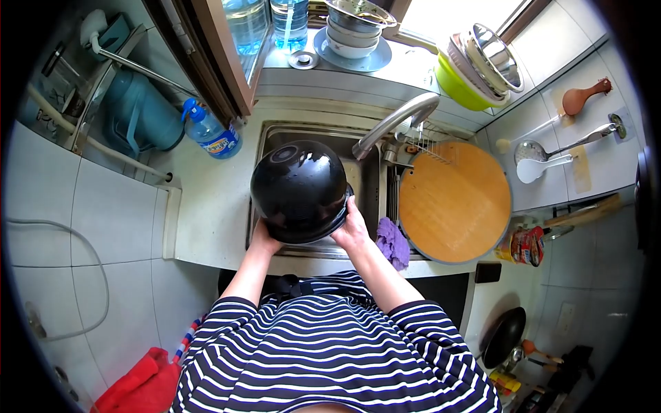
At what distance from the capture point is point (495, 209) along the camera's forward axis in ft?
1.657

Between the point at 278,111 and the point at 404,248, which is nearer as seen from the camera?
the point at 404,248

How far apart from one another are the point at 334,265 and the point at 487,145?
0.690 metres

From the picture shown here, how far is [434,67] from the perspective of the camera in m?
0.449

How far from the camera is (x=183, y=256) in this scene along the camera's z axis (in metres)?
0.535

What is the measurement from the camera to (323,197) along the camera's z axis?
17.07 inches

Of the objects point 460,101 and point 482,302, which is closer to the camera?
point 460,101

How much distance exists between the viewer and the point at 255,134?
0.634 metres

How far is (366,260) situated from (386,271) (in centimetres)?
4.5

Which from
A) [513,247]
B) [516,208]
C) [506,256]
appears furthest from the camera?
[506,256]

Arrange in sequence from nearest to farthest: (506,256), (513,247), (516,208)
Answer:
(516,208), (513,247), (506,256)

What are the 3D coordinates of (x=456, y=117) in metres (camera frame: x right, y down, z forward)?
(0.482, -0.308, 0.626)

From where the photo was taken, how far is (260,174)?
0.439m

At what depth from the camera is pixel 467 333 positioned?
1.893 ft

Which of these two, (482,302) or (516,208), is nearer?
(516,208)

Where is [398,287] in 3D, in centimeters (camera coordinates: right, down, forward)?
(13.1, 15.5, 33.9)

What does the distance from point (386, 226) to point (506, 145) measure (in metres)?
0.512

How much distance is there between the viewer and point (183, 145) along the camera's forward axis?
0.607 metres

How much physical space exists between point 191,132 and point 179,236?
1.069 feet

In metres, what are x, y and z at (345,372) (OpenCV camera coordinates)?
(0.023, 0.197, 0.182)

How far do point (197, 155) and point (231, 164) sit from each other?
0.474ft

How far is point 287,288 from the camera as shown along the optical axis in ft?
1.432

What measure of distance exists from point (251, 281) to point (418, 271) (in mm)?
498
